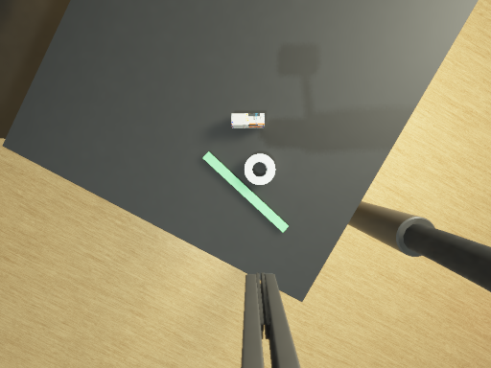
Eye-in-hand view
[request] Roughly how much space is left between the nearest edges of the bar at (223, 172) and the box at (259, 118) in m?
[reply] 0.071 m.
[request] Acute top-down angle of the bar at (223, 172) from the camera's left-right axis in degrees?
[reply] 43 deg.
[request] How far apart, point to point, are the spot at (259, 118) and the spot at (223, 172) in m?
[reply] 0.133 m.
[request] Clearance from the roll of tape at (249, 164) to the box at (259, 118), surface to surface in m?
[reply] 0.057 m.
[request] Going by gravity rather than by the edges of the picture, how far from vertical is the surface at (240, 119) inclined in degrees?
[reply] 90 deg.
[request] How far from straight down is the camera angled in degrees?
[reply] 4 deg.
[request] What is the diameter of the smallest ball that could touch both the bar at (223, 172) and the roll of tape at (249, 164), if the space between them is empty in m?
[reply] 0.014 m.
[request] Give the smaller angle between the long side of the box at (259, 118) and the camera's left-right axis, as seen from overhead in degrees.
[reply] 1 deg.
